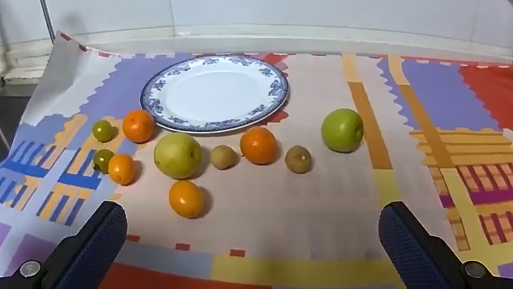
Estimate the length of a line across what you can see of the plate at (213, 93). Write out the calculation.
Actual size ≈ 21.8 cm
Edges: (140, 99), (288, 88)
Apparent size = √((288 - 140)² + (99 - 88)²) = 148 px
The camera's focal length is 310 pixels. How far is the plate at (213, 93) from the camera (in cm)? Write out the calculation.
Distance from the camera = focal length × actual size / apparent size = 310 × 21.8 / 148 = 45.7 cm
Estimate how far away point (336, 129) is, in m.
0.330
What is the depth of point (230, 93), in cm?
45.5
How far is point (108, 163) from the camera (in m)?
0.320
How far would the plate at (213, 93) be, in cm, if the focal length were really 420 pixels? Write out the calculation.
Distance from the camera = focal length × actual size / apparent size = 420 × 21.8 / 148 = 61.9 cm
